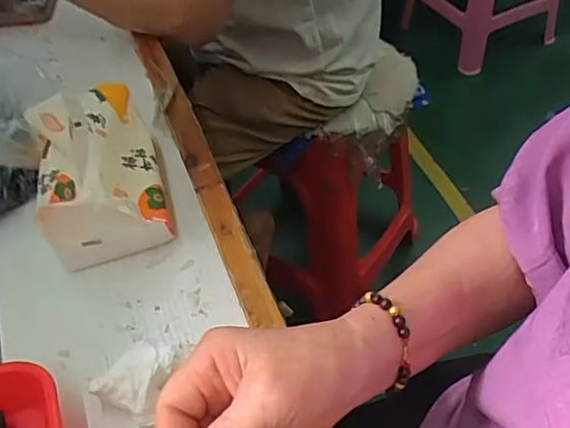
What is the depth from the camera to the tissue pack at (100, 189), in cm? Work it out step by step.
Opposite edges: (68, 92), (118, 259)
Actual size across the line of sight ≈ 14.4 cm
Size in pixels = √((118 - 68)² + (259 - 92)²) = 174 px
Focal length ≈ 570 px
Distance from the camera = focal length · actual size / size in pixels = 570 · 14.4 / 174 = 47.2 cm
